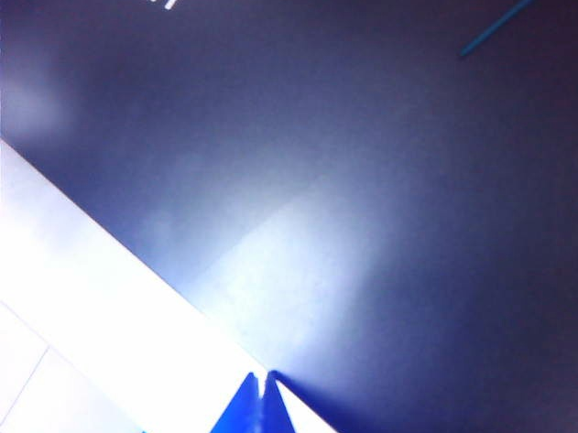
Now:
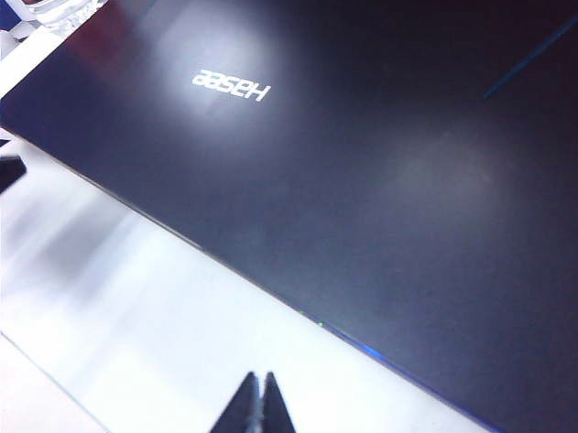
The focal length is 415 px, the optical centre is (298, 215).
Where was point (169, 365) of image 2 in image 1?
[109, 292]
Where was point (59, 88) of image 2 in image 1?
out of view
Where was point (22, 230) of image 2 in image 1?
out of view
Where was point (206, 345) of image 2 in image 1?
[146, 274]
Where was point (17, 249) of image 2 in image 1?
out of view
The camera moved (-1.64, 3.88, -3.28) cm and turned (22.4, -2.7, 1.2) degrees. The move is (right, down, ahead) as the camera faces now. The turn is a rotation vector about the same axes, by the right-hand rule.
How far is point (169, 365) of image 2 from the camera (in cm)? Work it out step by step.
Same point in image 1: (109, 292)
Lens distortion: small
Corrected for the turn = (109, 292) rotated by (-22.4, 2.7, -1.2) degrees = (106, 484)
Disparity in y = 484 - 365 = 119 px
Pixels from centre = 484 - 215 = 269 px
Depth = (focal length * move down - pixels from centre * move ahead) / disparity = (415 * 3.88 - 269 * (-3.28)) / 119 = (1610.2 - (-882.32)) / 119 = 2492.52 / 119 = 20.9 cm
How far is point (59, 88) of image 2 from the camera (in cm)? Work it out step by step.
Same point in image 1: out of view, so can't triangulate
Estimated depth ~ 24.3 cm
